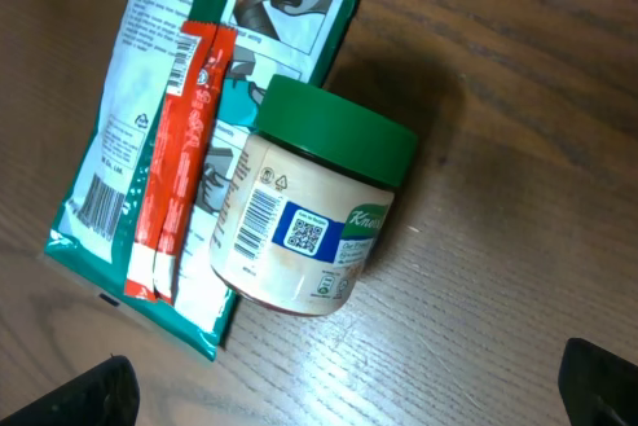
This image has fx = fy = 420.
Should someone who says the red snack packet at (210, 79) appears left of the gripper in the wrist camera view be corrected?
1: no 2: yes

1: no

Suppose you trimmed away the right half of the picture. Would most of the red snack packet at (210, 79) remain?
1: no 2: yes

2: yes

